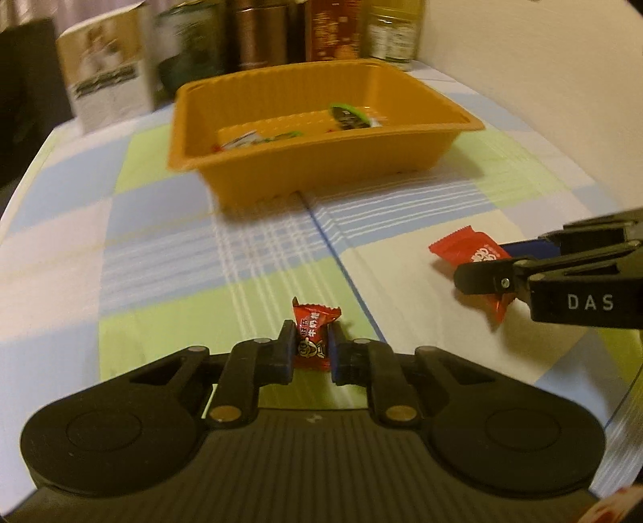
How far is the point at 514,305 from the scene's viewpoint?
0.182 metres

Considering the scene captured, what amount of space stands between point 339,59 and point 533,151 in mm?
375

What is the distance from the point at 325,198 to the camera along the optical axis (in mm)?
251

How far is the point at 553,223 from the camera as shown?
243 mm

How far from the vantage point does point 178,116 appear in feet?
0.754

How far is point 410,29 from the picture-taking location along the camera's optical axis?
45.5 cm

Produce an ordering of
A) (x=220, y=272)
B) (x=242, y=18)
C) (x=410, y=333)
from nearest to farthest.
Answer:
(x=410, y=333)
(x=220, y=272)
(x=242, y=18)

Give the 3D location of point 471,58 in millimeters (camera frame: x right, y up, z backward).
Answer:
(332, 412, -469)

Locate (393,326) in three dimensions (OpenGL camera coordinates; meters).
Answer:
(0.049, -0.044, -0.177)

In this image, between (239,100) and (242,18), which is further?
(242,18)

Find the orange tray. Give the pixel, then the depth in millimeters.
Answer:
(306, 169), 226 millimeters

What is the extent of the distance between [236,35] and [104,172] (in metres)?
0.309

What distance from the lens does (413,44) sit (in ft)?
1.599

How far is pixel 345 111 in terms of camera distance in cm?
29.8

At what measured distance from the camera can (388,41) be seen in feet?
1.549

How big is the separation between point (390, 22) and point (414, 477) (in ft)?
2.130

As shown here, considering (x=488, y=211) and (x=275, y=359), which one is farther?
(x=488, y=211)

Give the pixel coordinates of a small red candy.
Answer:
(314, 339)

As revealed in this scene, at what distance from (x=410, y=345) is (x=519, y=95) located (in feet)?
1.766
